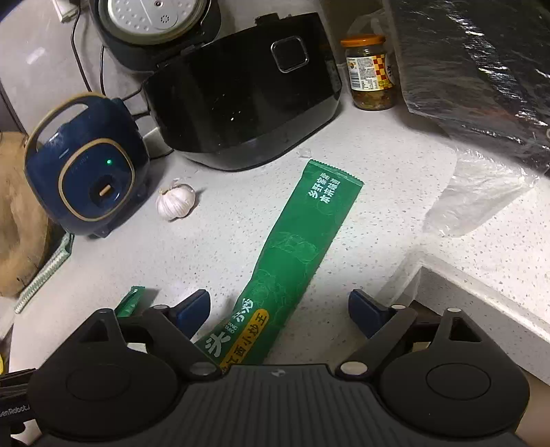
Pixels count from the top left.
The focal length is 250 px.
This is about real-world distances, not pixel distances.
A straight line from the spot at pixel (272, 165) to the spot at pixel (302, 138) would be 6.4 cm long.
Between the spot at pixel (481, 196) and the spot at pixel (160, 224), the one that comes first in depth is the spot at pixel (481, 196).
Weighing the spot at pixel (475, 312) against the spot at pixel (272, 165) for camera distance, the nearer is the spot at pixel (475, 312).
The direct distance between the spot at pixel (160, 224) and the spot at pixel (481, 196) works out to 35.8 cm.
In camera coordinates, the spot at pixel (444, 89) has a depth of 18.5 cm.
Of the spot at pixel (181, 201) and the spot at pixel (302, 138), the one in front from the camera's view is the spot at pixel (181, 201).
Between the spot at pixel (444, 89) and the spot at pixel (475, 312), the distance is 20.4 cm.
